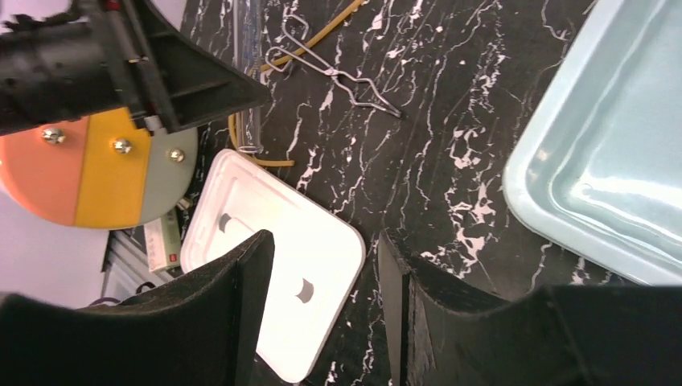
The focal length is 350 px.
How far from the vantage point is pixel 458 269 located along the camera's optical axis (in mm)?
347

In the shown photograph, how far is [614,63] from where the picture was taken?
0.941 feet

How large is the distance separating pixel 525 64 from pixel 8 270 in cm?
85.4

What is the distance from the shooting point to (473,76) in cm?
34.7

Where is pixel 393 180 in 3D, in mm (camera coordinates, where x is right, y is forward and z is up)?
(57, 385, 18)

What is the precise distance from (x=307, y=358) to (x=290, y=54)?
0.386 meters

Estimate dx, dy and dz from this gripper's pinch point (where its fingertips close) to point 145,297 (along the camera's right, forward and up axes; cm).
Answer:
(-3.7, -7.1, -0.5)

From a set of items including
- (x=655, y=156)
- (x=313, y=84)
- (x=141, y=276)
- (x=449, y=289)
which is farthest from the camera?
(x=141, y=276)

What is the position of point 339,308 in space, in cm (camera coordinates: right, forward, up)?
(-0.2, 40.7, -13.0)

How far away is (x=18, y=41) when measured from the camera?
20.1cm

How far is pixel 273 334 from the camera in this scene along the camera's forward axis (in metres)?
0.451

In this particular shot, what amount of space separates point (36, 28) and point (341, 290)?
1.115ft

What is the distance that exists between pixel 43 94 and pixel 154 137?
0.309 m

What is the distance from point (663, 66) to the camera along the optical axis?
0.273 metres

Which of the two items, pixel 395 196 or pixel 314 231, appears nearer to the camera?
pixel 395 196

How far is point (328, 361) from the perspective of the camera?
0.416 metres

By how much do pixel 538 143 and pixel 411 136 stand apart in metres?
0.138

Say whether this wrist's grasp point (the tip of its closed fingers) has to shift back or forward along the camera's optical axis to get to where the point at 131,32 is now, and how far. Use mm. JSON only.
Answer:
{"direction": "forward", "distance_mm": 65}

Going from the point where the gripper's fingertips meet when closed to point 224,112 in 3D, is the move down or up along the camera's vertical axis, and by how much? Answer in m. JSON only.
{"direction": "up", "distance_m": 0.082}

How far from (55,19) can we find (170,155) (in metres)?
0.327

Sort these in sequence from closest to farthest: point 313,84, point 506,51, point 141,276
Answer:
point 506,51
point 313,84
point 141,276

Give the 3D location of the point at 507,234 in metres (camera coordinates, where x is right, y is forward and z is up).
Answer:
(0.156, 0.327, -0.036)

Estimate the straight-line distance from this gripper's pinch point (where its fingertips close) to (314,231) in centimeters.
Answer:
27.8

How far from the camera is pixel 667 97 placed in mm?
271

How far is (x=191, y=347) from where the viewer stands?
6.5 centimetres

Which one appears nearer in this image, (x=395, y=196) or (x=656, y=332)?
(x=656, y=332)

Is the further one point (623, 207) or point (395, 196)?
point (395, 196)
